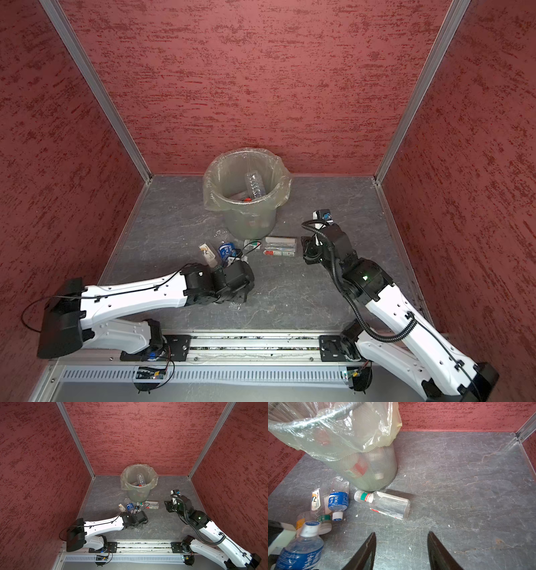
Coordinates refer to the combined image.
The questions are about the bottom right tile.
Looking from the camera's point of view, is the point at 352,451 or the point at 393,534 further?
the point at 393,534

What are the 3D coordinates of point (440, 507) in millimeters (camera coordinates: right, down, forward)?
(142, 78, 329)

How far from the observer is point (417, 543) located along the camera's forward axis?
11.47 inches

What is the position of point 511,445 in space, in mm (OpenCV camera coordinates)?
(473, -153, 401)

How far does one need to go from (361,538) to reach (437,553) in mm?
323

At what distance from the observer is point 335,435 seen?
0.512 ft

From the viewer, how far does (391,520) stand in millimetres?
334

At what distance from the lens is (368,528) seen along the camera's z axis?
0.332m

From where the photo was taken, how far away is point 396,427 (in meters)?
0.204

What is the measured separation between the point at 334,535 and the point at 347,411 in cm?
37.2

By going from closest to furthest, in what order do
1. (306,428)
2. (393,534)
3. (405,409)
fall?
(306,428) → (393,534) → (405,409)

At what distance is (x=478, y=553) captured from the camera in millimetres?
260

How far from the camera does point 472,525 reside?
0.292 meters

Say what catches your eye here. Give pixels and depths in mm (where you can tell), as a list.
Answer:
- crinkled clear bag (340, 431)
- veined grey floor (456, 489): 350 mm

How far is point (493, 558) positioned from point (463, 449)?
0.380m

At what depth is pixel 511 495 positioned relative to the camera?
313 mm

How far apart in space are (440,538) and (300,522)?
458 millimetres

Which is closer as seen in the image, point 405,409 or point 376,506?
point 376,506
